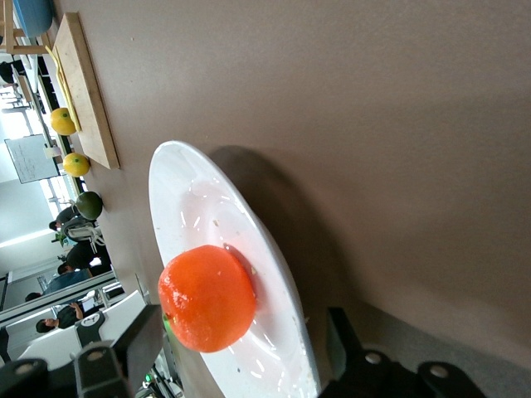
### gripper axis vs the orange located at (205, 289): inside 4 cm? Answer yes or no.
yes

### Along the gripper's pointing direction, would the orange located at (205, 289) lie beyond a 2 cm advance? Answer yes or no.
yes

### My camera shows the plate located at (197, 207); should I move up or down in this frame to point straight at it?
up

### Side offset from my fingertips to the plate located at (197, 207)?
4.3 cm to the left

